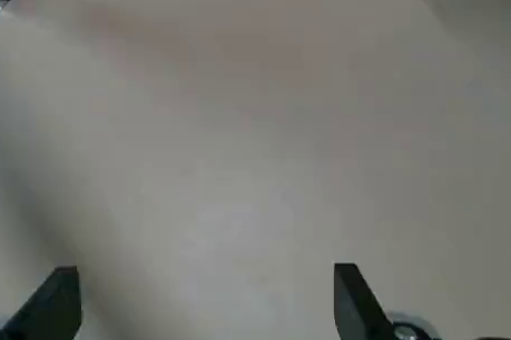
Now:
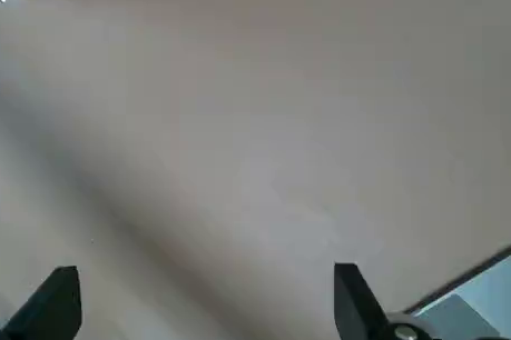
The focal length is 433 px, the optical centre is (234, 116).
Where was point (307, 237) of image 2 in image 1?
[239, 305]
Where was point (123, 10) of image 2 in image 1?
[108, 52]
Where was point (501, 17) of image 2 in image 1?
[451, 142]
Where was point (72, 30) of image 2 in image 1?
[54, 58]
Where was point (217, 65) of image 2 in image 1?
[187, 124]
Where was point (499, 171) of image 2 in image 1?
[426, 280]
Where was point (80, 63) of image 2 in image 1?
[54, 91]
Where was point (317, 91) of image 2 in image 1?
[276, 170]
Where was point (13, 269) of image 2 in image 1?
out of view
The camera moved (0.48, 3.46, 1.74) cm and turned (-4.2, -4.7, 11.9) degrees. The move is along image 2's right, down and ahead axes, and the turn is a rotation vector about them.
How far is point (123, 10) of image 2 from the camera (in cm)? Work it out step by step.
In image 1: (108, 52)
Lens distortion: small
With the camera's turn undone = (108, 52) rotated by (4.2, 4.7, -11.9) degrees = (131, 45)
Shift in y = 45 − 10 = 35 px
Pixels from centre = 45 − 116 = -71 px
Depth = (focal length × move down − pixels from centre × move ahead) / shift = (433 × 3.46 − (-71) × 1.74) / 35 = (1498.18 − (-123.54)) / 35 = 1621.72 / 35 = 46.3 cm
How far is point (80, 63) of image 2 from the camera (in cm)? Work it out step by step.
In image 1: (54, 91)
Lens distortion: small
With the camera's turn undone = (54, 91) rotated by (4.2, 4.7, -11.9) degrees = (89, 94)
Shift in y = 94 − 63 = 31 px
Pixels from centre = 94 − 116 = -22 px
Depth = (focal length × move down − pixels from centre × move ahead) / shift = (433 × 3.46 − (-22) × 1.74) / 31 = (1498.18 − (-38.28)) / 31 = 1536.46 / 31 = 49.6 cm
